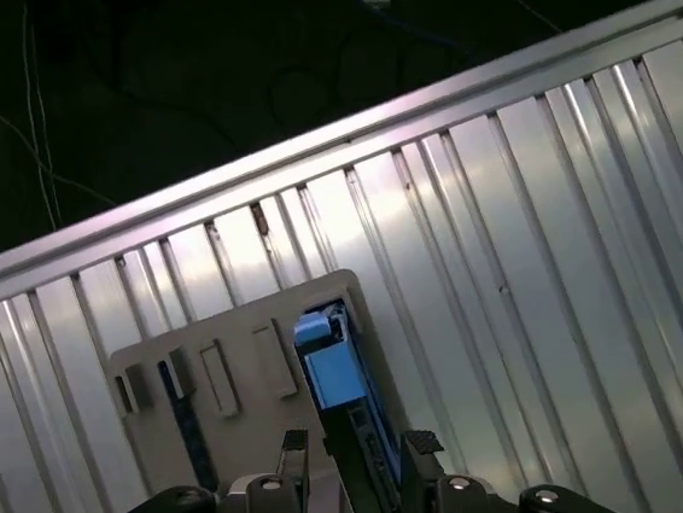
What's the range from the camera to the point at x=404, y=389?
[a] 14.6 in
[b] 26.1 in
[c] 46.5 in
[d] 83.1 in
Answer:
[a] 14.6 in
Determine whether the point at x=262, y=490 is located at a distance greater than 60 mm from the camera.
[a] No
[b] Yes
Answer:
[b] Yes
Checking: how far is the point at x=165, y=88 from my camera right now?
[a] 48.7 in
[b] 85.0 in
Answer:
[a] 48.7 in
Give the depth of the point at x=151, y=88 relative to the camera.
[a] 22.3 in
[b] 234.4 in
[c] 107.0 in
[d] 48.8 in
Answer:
[d] 48.8 in
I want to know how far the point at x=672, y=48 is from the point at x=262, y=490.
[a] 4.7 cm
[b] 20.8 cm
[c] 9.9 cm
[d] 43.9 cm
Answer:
[d] 43.9 cm
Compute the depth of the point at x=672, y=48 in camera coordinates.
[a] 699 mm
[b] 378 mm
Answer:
[b] 378 mm
